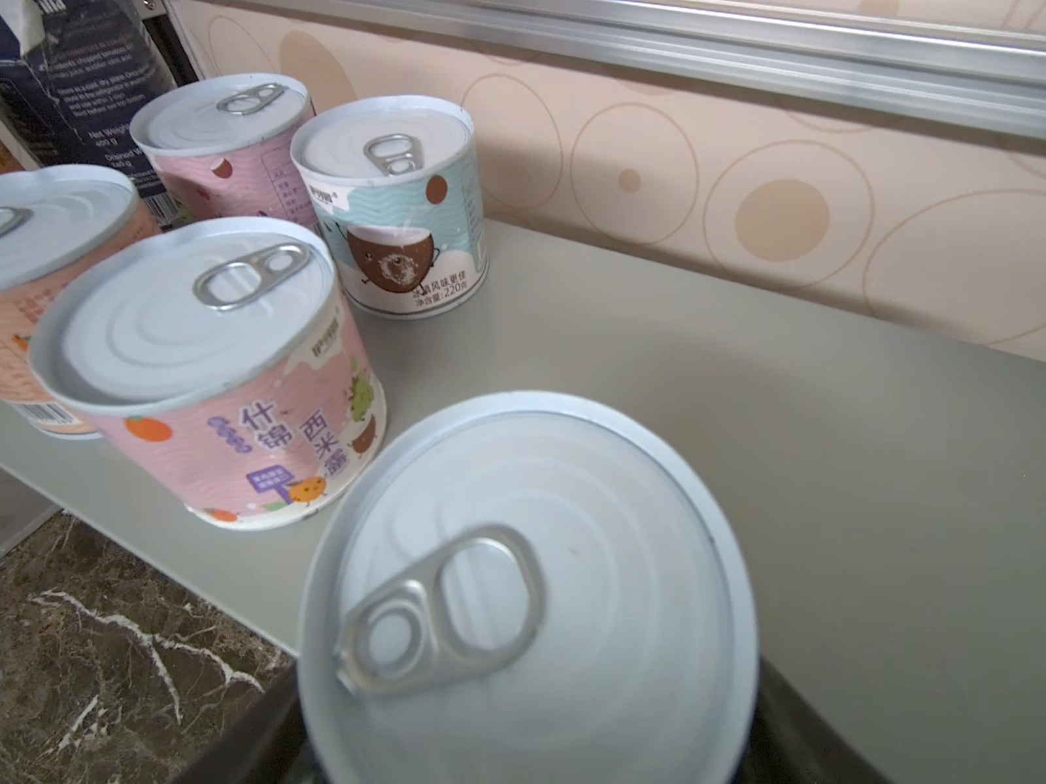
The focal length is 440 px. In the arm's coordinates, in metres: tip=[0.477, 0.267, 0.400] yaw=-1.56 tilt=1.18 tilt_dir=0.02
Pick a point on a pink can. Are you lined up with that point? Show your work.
Pink can: pixel (199, 347)
Going straight down, the gripper lands at: (523, 637)
Offset right in the image ≈ -0.081 m
Offset up in the image ≈ 0.056 m
Image right, in the arm's axes = (cos(yaw), sin(yaw)) = (cos(-1.56), sin(-1.56)) = (0.011, -1.000)
Image up, in the arm's axes = (-sin(yaw), cos(yaw)) = (1.000, 0.011)
Move = offset right × image right + offset up × image up = -0.081 × (0.011, -1.000) + 0.056 × (1.000, 0.011) = (0.055, 0.082) m
Target = tip + move = (0.477, 0.267) + (0.055, 0.082) = (0.532, 0.349) m
Distance to move = √(0.055² + 0.082²) = 0.099 m
Lined up (within 0.02 m)? 0.099 ≥ 0.02, so no
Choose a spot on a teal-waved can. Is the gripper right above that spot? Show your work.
Teal-waved can: pixel (382, 153)
Going straight down, the gripper lands at: (523, 637)
Offset right in the image ≈ -0.055 m
Offset up in the image ≈ 0.156 m
Image right, in the arm's axes = (cos(yaw), sin(yaw)) = (cos(-1.56), sin(-1.56)) = (0.011, -1.000)
Image up, in the arm's axes = (-sin(yaw), cos(yaw)) = (1.000, 0.011)
Move = offset right × image right + offset up × image up = -0.055 × (0.011, -1.000) + 0.156 × (1.000, 0.011) = (0.155, 0.057) m
Target = tip + move = (0.477, 0.267) + (0.155, 0.057) = (0.632, 0.324) m
Distance to move = √(0.155² + 0.057²) = 0.165 m
Lined up (within 0.02 m)? 0.165 ≥ 0.02, so no
